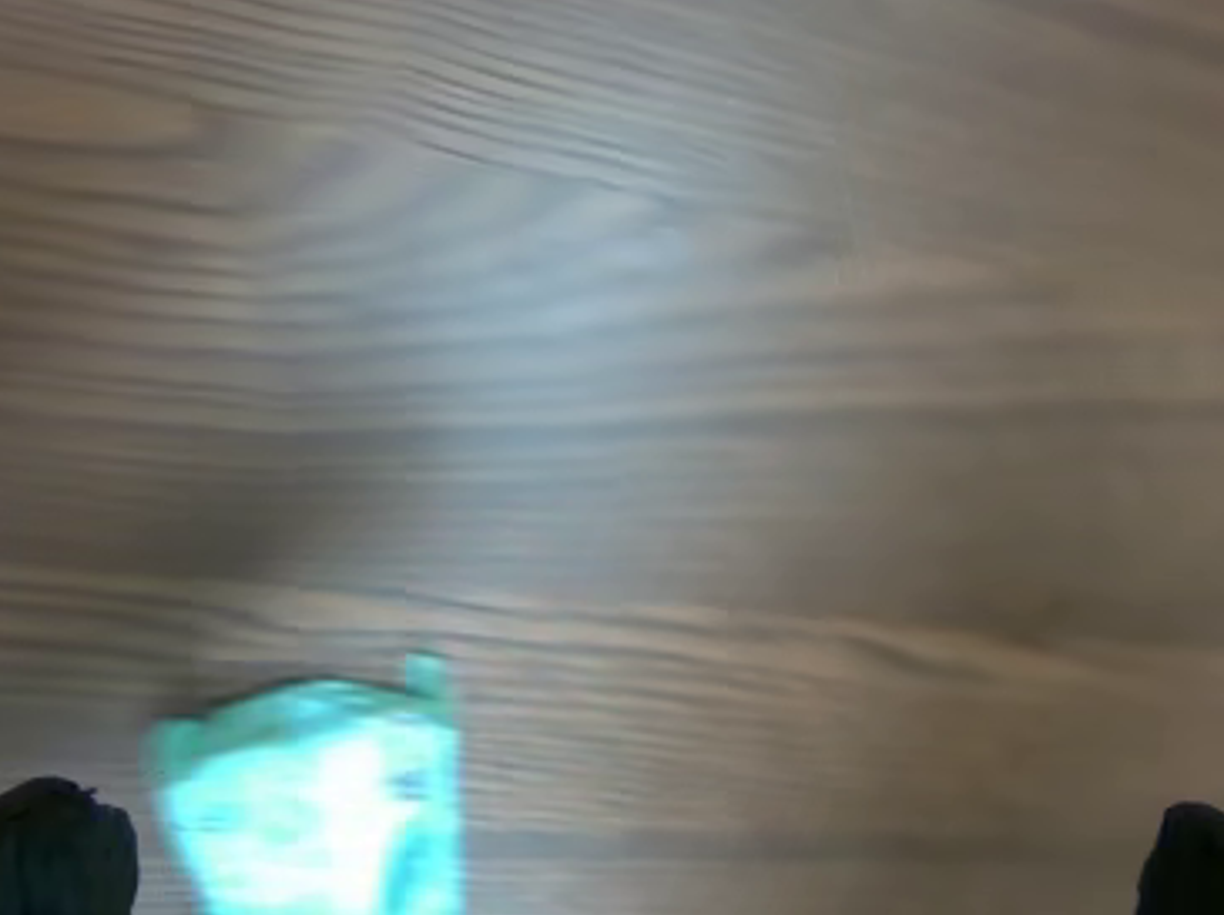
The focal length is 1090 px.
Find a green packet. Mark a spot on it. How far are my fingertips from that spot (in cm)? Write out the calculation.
Where the fingertips would meet: pixel (613, 848), depth ≈ 9.5 cm
Green packet: pixel (303, 779), depth ≈ 28.4 cm
Forward = object depth - fingertip depth = 28.4 - 9.5 = 18.9 cm
Right of the fingertips ≈ -8.3 cm
Down from the fingertips ≈ 4.9 cm
Total distance = √(forward² + right² + down²) = √(18.9² + (-8.3)² + 4.9²) = 21.2 cm
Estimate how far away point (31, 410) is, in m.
0.28
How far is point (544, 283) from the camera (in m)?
0.31
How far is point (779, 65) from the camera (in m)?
0.32
